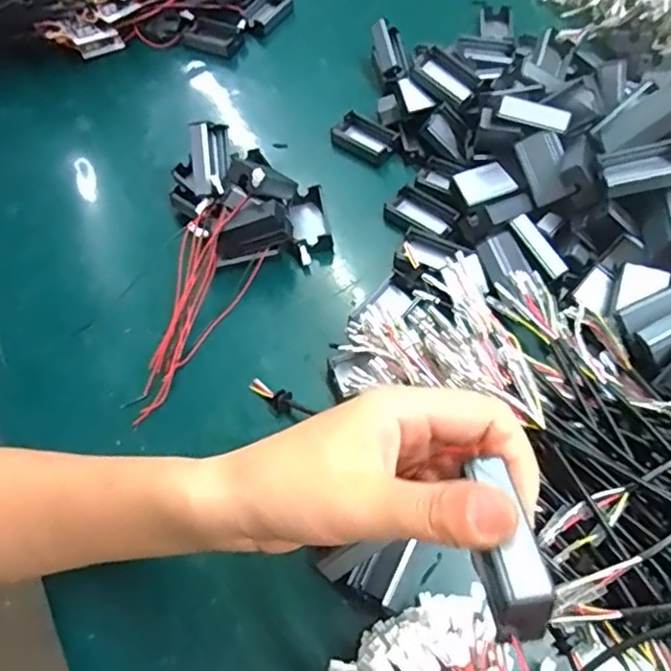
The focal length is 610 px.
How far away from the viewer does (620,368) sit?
37.6 cm

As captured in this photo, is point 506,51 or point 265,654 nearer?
point 265,654

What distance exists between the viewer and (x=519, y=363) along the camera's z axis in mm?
368

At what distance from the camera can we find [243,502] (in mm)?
229

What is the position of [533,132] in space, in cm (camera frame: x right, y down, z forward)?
(14.1, -14.4, 43.0)

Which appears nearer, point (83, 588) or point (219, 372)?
point (83, 588)

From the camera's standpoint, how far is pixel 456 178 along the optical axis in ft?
1.494

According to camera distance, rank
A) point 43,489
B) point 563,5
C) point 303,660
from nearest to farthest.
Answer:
point 43,489
point 303,660
point 563,5

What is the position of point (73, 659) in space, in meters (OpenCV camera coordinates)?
(-0.141, 0.174, 0.325)

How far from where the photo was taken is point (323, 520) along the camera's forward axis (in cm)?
21.0

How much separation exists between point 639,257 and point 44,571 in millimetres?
405

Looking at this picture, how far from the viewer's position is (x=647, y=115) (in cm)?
39.0

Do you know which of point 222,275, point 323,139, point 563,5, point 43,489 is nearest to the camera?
point 43,489

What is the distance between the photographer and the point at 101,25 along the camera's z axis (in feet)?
1.848

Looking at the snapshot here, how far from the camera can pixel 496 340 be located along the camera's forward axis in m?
0.372

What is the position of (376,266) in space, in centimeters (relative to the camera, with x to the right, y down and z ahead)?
(3.1, -5.3, 45.8)

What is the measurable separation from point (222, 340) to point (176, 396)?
0.050 metres

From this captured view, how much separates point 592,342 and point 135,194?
0.362 metres

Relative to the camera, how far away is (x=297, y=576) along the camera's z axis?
34.3cm

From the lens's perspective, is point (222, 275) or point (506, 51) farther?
point (506, 51)

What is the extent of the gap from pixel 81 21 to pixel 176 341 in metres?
0.351

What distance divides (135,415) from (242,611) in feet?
0.456

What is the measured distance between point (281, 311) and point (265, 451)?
20.6 cm
